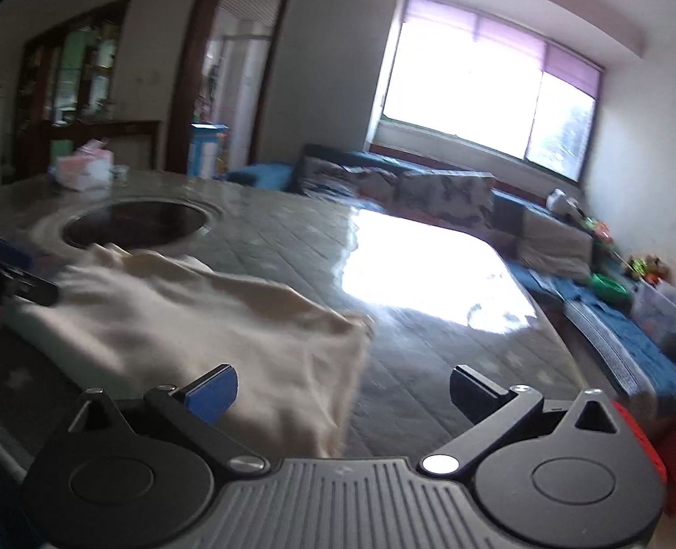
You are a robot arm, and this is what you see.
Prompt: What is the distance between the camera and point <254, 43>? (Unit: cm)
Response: 361.7 centimetres

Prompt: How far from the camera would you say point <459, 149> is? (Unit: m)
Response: 2.561 metres

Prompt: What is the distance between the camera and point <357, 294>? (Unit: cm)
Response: 33.4 centimetres

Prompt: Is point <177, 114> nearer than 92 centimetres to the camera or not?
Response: no

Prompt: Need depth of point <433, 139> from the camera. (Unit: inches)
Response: 101.4 inches

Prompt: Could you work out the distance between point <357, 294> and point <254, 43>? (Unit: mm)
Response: 4733 millimetres

